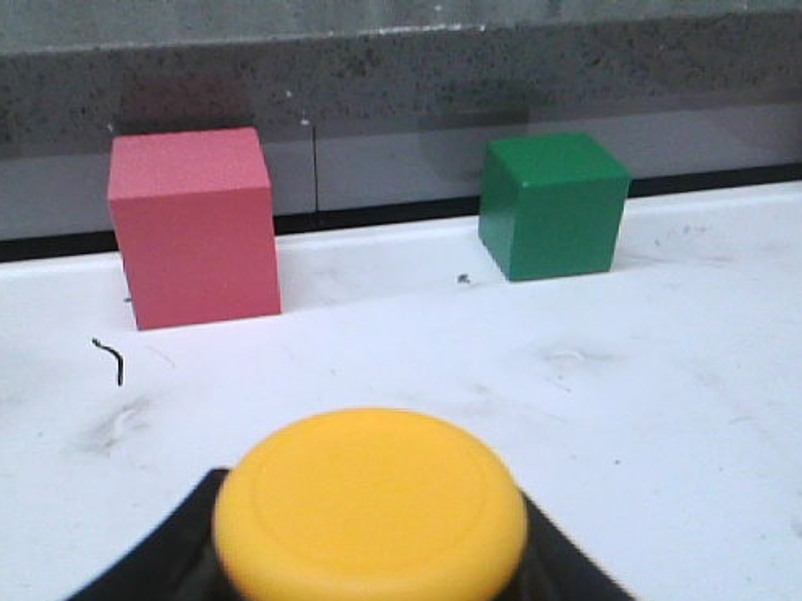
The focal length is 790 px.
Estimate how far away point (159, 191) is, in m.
0.293
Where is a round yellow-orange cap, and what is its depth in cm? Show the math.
Pixel: (370, 519)
Endpoints: (214, 525), (525, 525)
Apparent size = 525 - 214 = 311 px
Real size: about 3.7 cm
Depth = focal length * real size / apparent size = 790 * 3.7 / 311 = 9.4 cm
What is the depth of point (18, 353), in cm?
31.3
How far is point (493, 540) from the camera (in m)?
0.092
